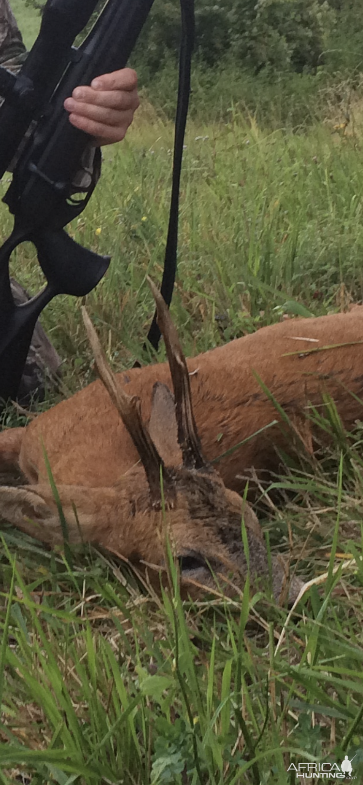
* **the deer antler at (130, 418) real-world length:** 200 mm
